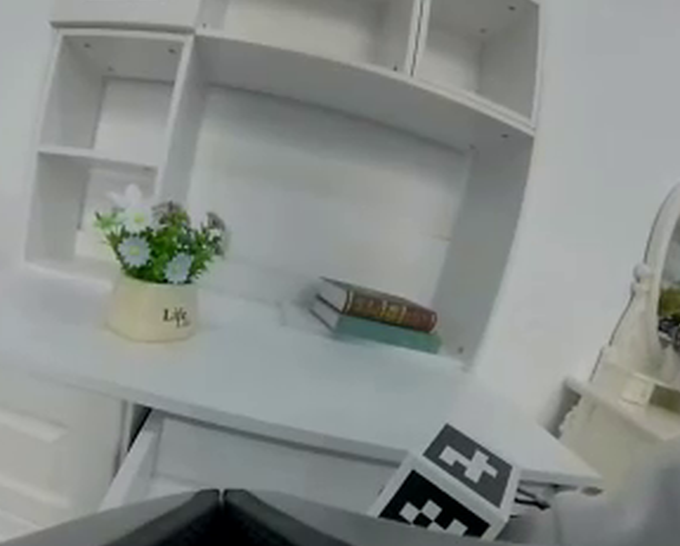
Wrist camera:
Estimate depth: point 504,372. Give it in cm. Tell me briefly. From the lens, point 504,372 is about 108.4 cm away.
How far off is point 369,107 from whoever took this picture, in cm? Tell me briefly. Measured from the camera, point 369,107 is 82.2 cm away.
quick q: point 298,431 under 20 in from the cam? yep
